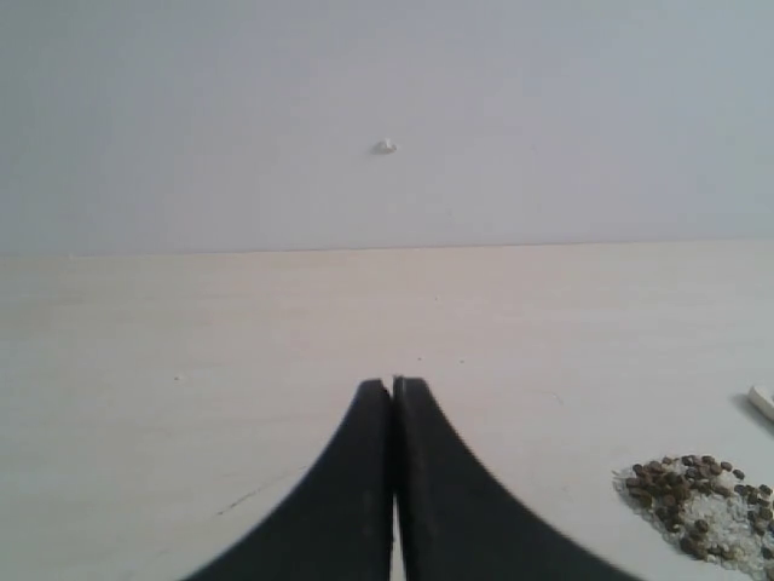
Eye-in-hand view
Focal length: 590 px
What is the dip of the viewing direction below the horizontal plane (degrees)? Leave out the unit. 29
